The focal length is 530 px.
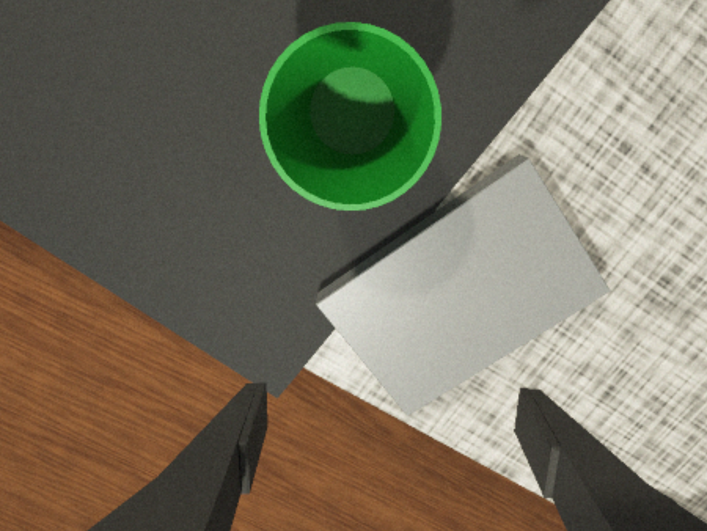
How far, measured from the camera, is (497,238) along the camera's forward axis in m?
0.337

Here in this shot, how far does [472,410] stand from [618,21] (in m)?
0.282

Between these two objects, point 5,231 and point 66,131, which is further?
point 5,231

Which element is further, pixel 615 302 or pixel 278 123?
pixel 615 302

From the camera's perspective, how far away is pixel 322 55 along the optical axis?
272mm

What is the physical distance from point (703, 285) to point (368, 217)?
24.2cm

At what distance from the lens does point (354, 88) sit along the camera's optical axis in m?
0.327

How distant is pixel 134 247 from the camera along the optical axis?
1.198 feet

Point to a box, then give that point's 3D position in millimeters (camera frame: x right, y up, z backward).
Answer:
[464,286], at (73, -14, -348)

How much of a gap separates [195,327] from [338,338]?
103 millimetres

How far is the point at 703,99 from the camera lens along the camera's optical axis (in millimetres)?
332

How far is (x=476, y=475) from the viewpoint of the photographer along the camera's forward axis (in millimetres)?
1415

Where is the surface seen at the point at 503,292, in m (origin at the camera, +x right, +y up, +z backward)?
(0.099, -0.018, -0.349)

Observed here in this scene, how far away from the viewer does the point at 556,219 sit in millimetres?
333

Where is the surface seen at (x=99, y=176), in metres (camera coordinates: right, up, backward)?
(-0.165, 0.058, -0.350)

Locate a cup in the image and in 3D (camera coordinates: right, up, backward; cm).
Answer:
(349, 117), at (-0.2, 9.3, -33.2)

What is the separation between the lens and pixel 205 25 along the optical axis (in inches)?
12.60

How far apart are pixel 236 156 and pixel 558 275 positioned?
0.223 meters

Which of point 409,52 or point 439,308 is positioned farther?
point 439,308
